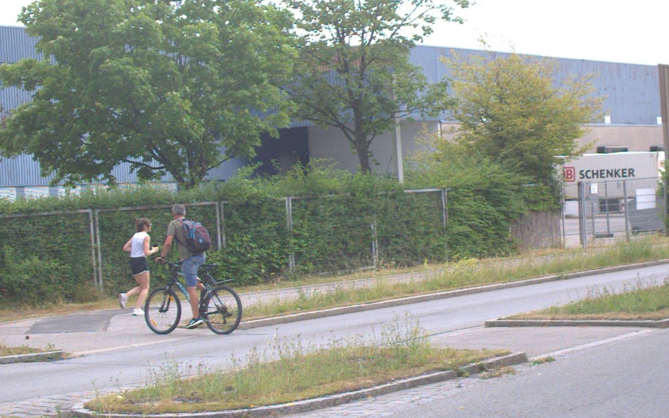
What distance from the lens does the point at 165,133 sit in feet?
106

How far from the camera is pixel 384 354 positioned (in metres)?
16.5

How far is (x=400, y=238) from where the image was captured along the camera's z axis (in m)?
36.1

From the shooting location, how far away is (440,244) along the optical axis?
122 feet

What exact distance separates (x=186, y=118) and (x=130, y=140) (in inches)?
168

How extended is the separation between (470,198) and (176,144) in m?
8.19

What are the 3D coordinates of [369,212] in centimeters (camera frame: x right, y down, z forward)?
(77, 8, 3514)

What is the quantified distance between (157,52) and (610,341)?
52.9 feet

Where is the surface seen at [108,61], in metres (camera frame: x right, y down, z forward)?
(-4.50, -2.91, 31.95)

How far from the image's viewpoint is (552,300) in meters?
24.3

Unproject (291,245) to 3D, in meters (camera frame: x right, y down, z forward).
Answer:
(-0.88, 0.74, 33.07)

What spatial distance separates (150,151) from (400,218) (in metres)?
6.14

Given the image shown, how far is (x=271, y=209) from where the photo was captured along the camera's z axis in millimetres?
32822

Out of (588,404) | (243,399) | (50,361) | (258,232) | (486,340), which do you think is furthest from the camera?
(258,232)

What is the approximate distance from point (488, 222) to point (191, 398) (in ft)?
82.3

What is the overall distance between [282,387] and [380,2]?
22.8m

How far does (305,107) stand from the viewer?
34800mm

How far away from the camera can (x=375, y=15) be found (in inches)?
1384

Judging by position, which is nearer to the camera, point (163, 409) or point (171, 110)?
point (163, 409)

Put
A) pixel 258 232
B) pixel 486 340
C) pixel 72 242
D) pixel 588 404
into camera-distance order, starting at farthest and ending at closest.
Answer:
pixel 258 232 → pixel 72 242 → pixel 486 340 → pixel 588 404

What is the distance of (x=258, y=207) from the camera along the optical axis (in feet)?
107

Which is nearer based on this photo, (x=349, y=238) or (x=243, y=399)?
(x=243, y=399)

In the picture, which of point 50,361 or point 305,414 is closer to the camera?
point 305,414
